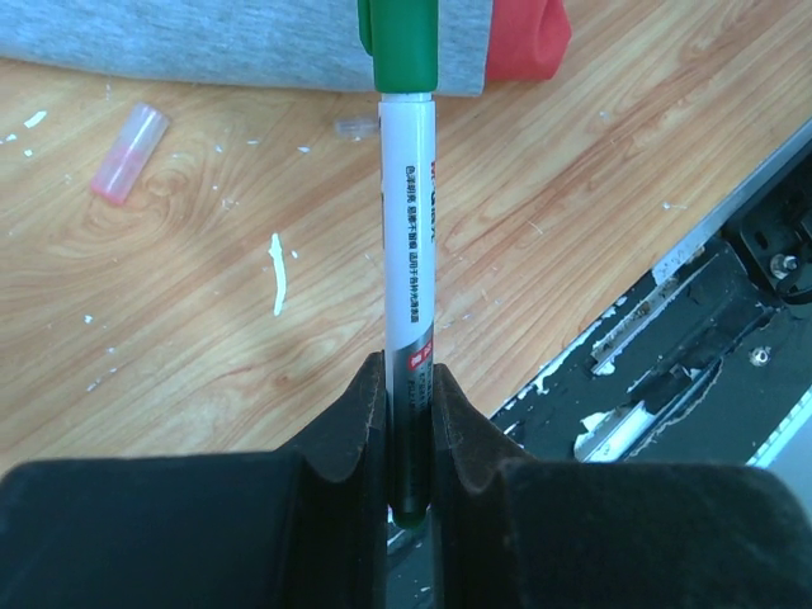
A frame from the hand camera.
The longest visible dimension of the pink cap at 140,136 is 3.9 centimetres.
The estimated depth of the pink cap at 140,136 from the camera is 18.7 centimetres.
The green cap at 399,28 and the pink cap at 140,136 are 15.1 centimetres apart.
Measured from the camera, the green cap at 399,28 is 7.7 centimetres away.
